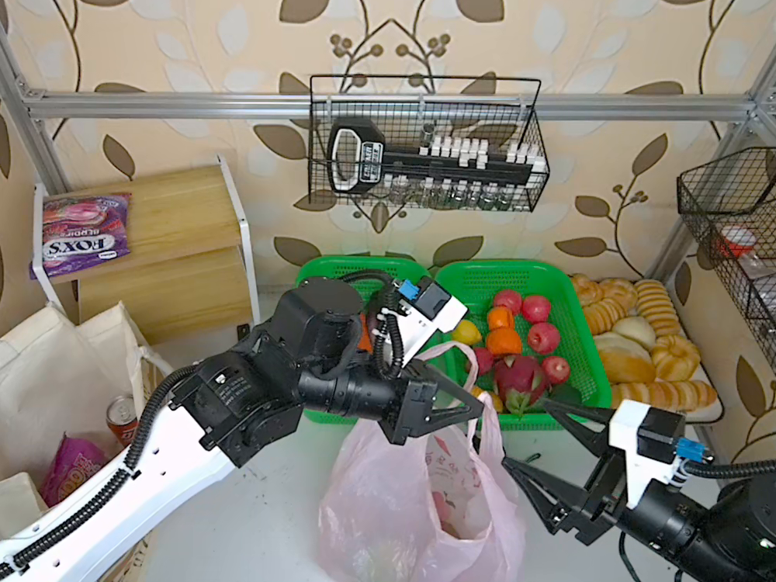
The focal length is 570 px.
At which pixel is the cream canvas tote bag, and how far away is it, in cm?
(46, 385), 81.6 cm
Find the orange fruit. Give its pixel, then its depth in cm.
(501, 320), 111.4 cm
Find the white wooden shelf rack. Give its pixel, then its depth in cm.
(188, 271), 103.8 cm
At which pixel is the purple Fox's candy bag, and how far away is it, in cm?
(79, 230), 81.4 cm
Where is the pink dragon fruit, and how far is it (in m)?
(519, 380), 0.964 m
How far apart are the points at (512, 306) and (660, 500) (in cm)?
69.1
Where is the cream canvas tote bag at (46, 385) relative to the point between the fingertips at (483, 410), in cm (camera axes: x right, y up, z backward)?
-56.2, 0.9, -25.3
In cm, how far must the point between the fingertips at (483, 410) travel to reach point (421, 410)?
9.5
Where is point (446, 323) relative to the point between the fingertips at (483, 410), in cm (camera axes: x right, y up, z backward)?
-4.4, 8.4, 4.4
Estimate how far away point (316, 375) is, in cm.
49.9
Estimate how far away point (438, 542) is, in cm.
66.1
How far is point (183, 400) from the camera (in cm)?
45.4
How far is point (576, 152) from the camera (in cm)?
101.2
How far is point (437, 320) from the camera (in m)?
0.517
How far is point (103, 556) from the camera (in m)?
0.419
